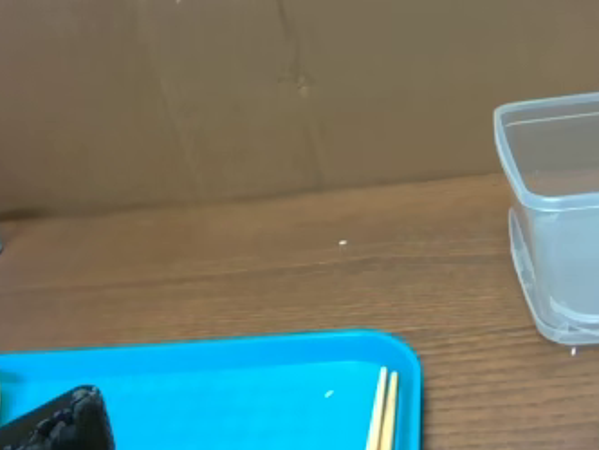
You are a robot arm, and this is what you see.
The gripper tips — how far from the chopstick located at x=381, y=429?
24.6 cm.

